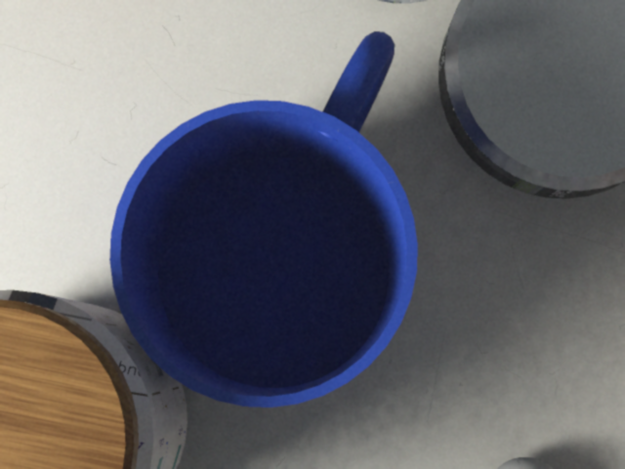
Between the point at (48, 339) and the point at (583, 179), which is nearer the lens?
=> point at (48, 339)
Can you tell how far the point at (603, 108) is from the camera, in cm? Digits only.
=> 51.0
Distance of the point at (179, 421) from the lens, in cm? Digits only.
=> 50.1
